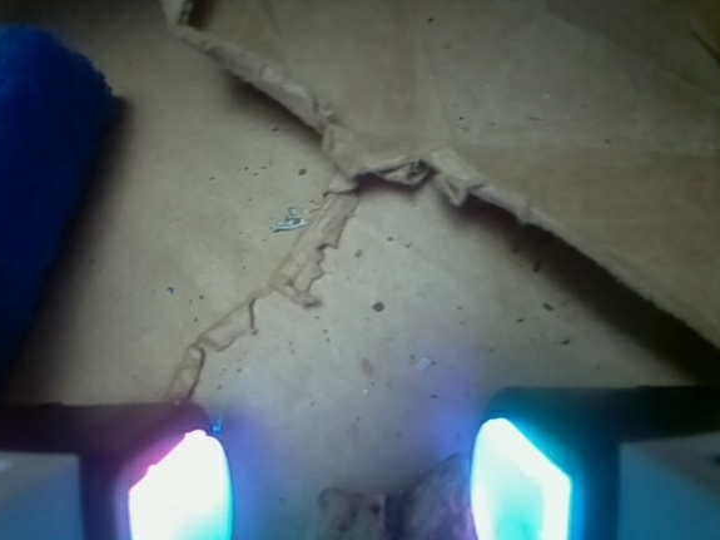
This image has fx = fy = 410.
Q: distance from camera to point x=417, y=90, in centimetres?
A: 7.7 cm.
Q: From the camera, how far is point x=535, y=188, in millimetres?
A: 66 mm.
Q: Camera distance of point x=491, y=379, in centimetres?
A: 6.5 cm.
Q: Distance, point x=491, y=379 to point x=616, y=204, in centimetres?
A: 3.3 cm.
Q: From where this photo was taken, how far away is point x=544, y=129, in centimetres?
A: 7.6 cm.
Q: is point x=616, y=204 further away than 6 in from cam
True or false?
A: False.
